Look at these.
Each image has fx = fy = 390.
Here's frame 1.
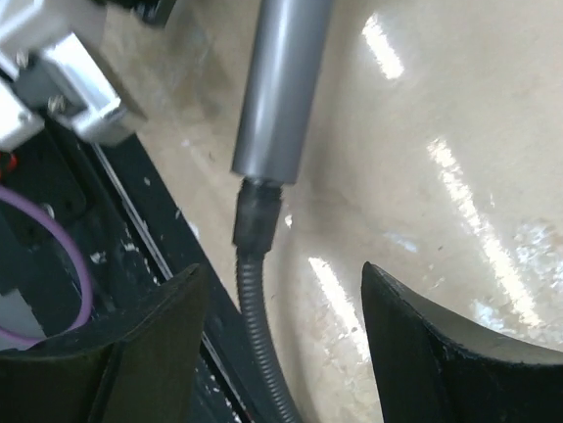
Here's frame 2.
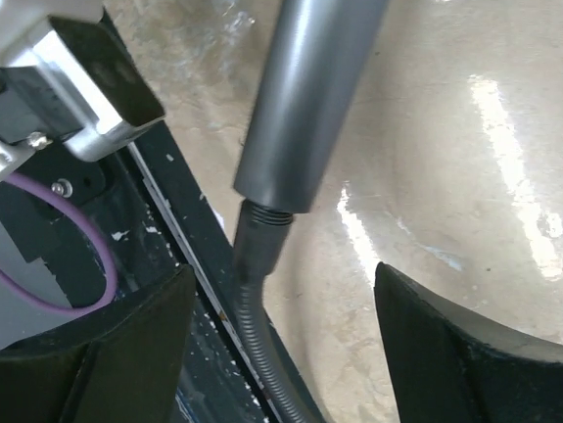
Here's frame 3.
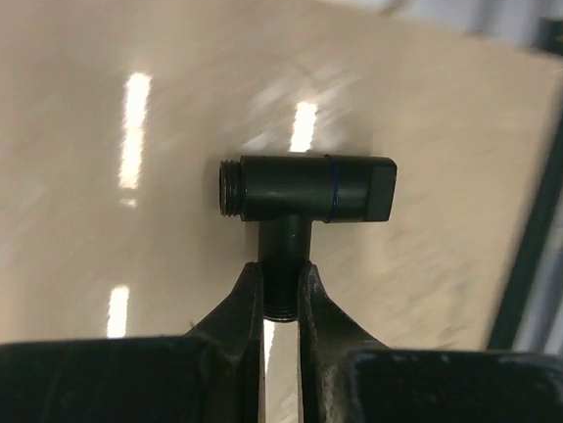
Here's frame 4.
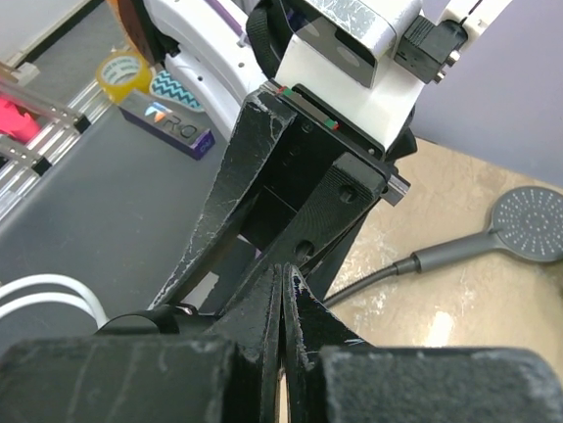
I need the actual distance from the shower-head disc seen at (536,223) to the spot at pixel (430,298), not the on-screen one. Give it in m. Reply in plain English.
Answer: Just about 0.19 meters.
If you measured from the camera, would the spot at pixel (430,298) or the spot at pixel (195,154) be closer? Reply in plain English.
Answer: The spot at pixel (430,298) is in front.
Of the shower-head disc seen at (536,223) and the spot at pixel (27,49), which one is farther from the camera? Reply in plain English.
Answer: The spot at pixel (27,49) lies farther out.
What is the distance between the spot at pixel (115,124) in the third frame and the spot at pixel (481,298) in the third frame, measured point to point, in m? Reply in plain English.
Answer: Roughly 0.18 meters.
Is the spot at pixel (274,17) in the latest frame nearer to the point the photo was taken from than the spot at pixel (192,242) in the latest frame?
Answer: No.
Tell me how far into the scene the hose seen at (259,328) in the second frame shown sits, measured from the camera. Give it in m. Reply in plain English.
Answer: Around 0.18 meters.
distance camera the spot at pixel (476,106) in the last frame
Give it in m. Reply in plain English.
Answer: Estimated at 0.60 meters.
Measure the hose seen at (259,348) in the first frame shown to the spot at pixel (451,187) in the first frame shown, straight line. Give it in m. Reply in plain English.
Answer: Just about 0.14 meters.
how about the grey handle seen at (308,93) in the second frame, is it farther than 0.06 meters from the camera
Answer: Yes.
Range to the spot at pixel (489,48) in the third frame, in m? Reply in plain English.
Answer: I'd estimate 0.16 meters.
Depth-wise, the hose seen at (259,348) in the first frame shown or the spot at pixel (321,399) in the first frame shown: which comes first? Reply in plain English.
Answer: Pretty sure it's the hose seen at (259,348) in the first frame shown.
